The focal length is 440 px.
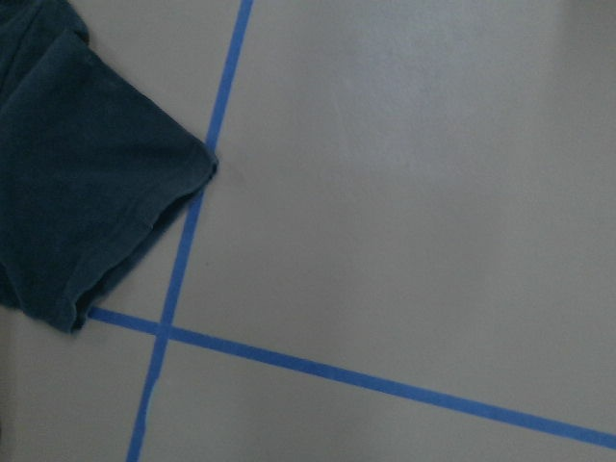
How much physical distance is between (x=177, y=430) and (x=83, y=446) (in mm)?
75

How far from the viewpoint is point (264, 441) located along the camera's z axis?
334mm

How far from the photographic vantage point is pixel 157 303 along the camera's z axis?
1.144ft

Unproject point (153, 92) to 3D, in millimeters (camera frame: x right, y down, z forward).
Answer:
(-129, -113, 367)

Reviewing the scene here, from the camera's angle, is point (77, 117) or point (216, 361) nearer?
point (216, 361)

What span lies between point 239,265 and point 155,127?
132 mm

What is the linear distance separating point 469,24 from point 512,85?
6.0cm

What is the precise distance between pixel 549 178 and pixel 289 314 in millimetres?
223

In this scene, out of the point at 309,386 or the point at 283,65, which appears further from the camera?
the point at 283,65

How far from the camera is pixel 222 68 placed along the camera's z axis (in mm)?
364

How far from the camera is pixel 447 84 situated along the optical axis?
1.150ft

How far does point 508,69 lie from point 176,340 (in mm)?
334

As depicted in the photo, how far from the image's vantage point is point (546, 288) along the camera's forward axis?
33.1cm

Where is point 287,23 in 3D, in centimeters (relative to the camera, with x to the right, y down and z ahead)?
(-1.8, -16.9, 36.4)

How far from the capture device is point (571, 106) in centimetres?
34.2

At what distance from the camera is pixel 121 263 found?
1.157 ft

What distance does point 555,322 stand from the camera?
0.328 m

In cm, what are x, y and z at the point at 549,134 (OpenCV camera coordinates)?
(18.4, -7.3, 34.2)

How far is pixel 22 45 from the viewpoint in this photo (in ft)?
1.221

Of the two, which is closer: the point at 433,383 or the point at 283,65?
the point at 433,383

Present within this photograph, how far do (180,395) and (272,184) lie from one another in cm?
17.7
